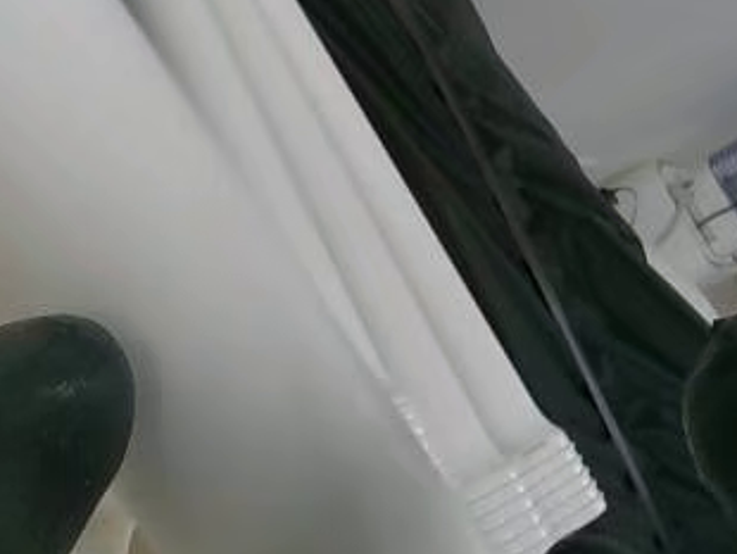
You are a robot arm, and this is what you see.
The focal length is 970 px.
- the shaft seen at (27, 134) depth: 10.3 cm
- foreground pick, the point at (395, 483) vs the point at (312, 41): the point at (395, 483)
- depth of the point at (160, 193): 10.6 cm
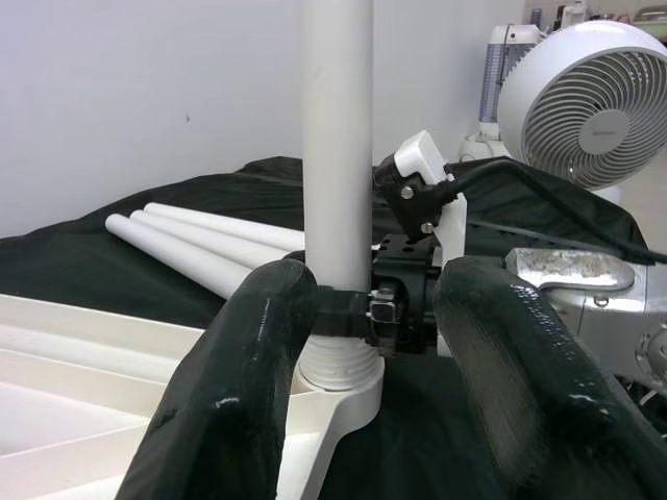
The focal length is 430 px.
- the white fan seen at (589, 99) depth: 57.4 cm
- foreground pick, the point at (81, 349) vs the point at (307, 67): the point at (307, 67)
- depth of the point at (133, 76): 55.5 cm
